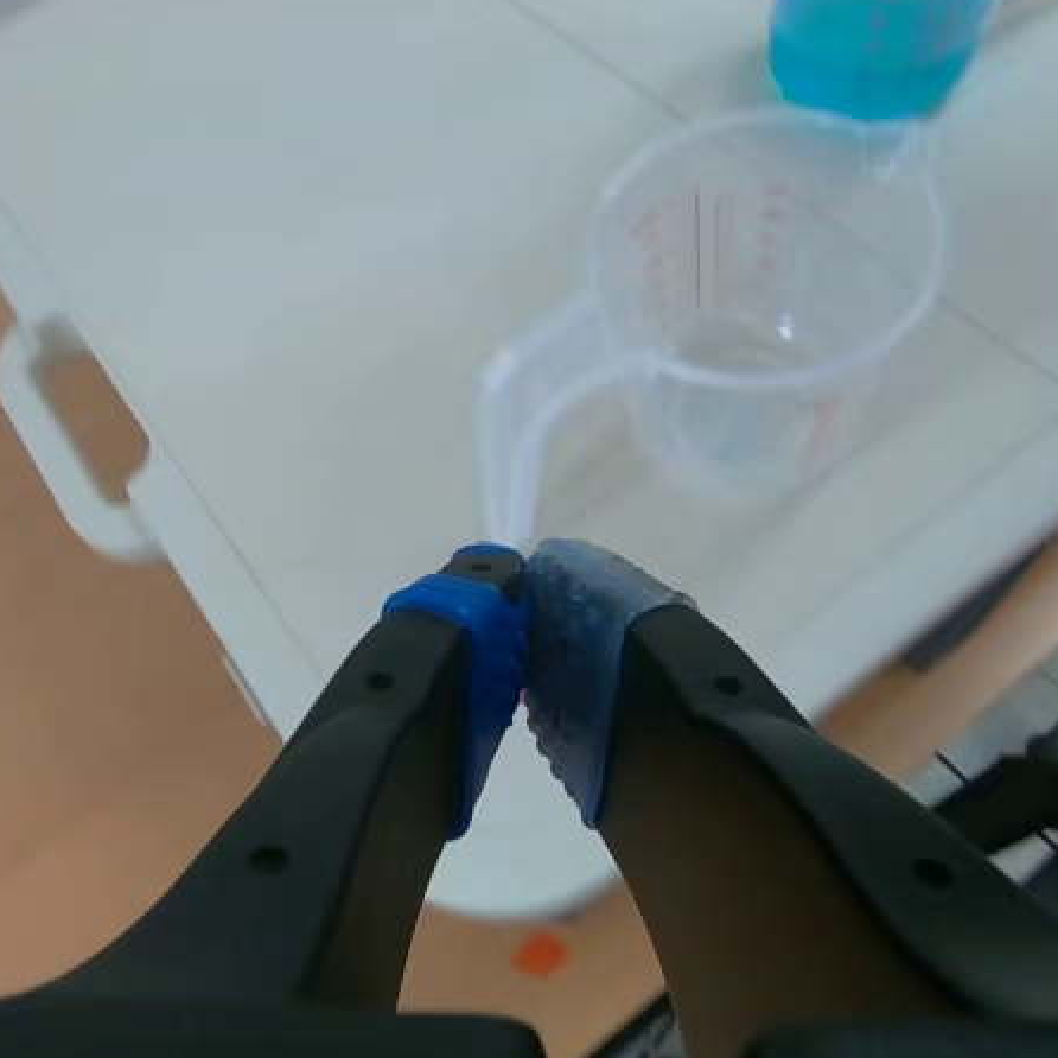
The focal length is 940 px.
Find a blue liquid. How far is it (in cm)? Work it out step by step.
Location: (874, 43)
Edges: (772, 43), (978, 43)
Size in the image = 978 - 772 = 206 px
Real size ~ 7.1 cm
Depth = focal length * real size / size in the image = 940 * 7.1 / 206 = 32.4 cm
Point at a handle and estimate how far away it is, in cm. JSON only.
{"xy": [110, 525], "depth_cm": 35.7}
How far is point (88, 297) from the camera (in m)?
0.397
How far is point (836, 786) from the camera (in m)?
0.075
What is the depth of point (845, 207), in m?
0.343
